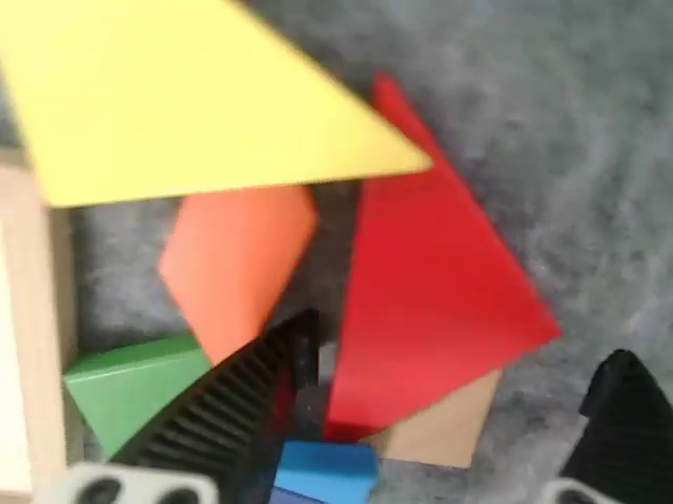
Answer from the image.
Report the depth value at the red triangle at x=432, y=305. [cm] Format: JSON -> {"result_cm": 10.4}
Could you work out the distance between the spot at x=509, y=19 and the red triangle at x=432, y=305? [cm] Format: JSON -> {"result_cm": 5.7}
Need depth of the spot at x=631, y=189 from the camera. [cm] Format: JSON -> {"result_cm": 9.8}
